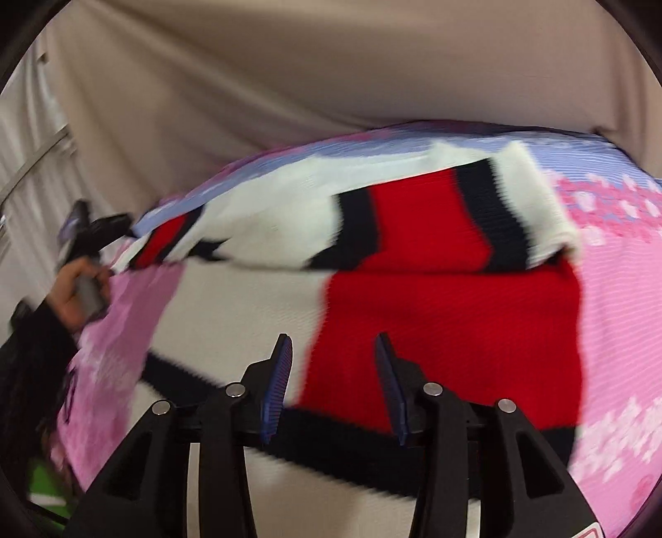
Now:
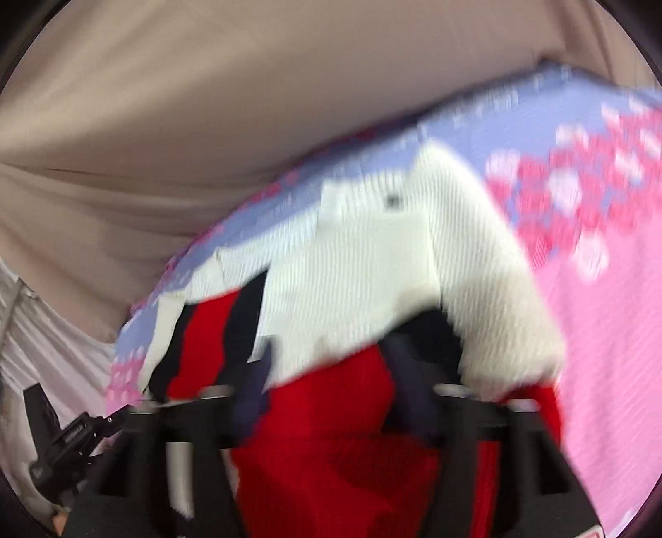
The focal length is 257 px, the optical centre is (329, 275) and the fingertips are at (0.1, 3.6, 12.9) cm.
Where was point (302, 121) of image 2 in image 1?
[421, 96]
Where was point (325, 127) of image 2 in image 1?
[434, 108]
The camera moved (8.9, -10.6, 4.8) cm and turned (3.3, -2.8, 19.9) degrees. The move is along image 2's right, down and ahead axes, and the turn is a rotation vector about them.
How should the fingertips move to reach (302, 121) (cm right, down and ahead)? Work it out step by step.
Same point in image 1: (421, 96)
Lens distortion: too large to triangulate
Depth by eye ≈ 26.4 cm
Right of the camera ≈ -3.2 cm
Down from the camera ≈ -18.2 cm
From the fingertips = (right, down, depth) - fingertips = (-3.2, -18.2, 26.4) - (0.1, 3.6, 12.9) = (-3.3, -21.8, 13.5) cm
Between the fingers? no
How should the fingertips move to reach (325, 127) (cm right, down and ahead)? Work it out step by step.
Same point in image 1: (434, 108)
Lens distortion: too large to triangulate
Depth by eye ≈ 27.9 cm
Right of the camera ≈ -0.5 cm
Down from the camera ≈ -18.3 cm
From the fingertips = (right, down, depth) - fingertips = (-0.5, -18.3, 27.9) - (0.1, 3.6, 12.9) = (-0.6, -21.9, 15.0) cm
Between the fingers? no
